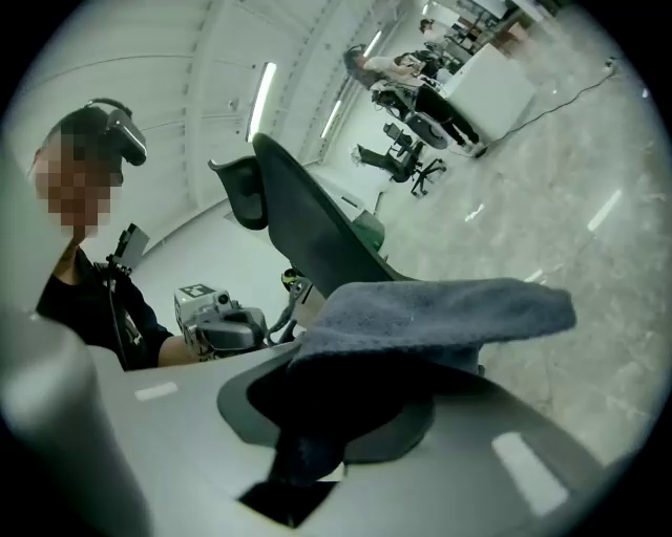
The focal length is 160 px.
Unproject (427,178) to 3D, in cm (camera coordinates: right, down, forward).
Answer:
(146.9, -133.5, 204.5)

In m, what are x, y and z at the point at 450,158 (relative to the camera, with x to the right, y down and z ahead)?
(1.570, -1.414, 1.573)

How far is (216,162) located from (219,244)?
4.441 ft

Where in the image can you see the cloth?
(429, 315)

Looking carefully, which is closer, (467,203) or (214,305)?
(214,305)

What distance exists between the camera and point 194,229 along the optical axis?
195.8 centimetres

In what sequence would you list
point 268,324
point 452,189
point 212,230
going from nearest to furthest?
point 452,189
point 268,324
point 212,230

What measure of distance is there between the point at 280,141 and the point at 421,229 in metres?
3.291

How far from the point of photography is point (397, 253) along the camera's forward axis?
1897mm

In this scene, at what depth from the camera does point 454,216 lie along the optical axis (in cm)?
113.4

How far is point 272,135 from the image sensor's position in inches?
104.31

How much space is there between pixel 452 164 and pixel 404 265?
1.473 metres

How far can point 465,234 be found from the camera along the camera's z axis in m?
0.926

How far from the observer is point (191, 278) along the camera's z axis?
1583 mm

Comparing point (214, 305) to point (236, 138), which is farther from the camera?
point (236, 138)

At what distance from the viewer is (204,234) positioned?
198.6 centimetres

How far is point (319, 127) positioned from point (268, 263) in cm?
425.5

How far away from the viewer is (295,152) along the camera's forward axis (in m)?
3.954
